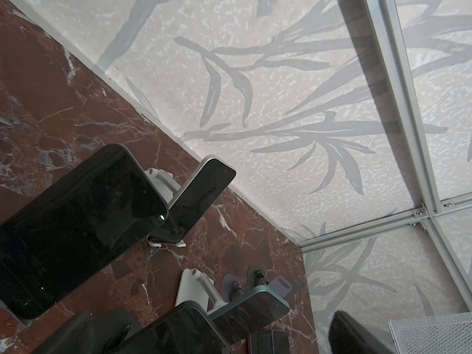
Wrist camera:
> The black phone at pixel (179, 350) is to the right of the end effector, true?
nope
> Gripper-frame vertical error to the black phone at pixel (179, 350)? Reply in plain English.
The up/down move of the end effector in its own frame that lines it up with the black phone at pixel (179, 350) is 12.9 centimetres down.
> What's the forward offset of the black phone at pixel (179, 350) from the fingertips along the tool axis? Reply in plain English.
The black phone at pixel (179, 350) lies ahead of the gripper tips, along the gripper axis, by 7.1 centimetres.
